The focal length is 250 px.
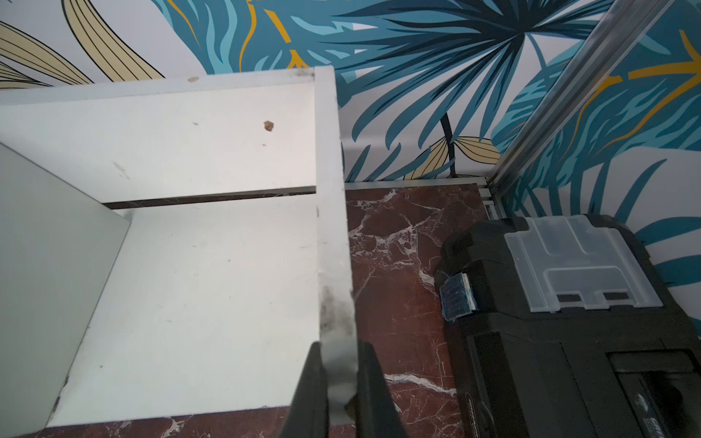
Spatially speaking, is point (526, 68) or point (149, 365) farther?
point (526, 68)

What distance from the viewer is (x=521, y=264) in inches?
10.41

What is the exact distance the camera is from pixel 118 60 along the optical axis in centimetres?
33.4

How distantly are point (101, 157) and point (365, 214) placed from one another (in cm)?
40.1

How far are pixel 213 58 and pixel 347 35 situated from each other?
186 mm

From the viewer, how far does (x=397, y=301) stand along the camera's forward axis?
42.5 centimetres

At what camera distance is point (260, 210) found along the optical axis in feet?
0.713

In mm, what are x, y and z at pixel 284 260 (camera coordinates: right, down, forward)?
(-48, 33, 196)

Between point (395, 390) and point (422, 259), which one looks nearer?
point (395, 390)

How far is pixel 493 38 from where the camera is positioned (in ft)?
1.071

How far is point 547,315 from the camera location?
241mm

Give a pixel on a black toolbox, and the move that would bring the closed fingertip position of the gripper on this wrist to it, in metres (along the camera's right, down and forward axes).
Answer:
(568, 340), offset (0.209, 0.058, 0.134)

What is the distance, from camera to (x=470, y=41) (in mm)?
330

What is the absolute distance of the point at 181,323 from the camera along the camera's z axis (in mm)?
178

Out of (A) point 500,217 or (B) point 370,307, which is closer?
(B) point 370,307

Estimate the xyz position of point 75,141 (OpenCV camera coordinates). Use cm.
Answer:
(-16.0, -4.2, 14.6)

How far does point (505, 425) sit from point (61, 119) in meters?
0.409

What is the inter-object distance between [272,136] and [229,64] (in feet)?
0.885
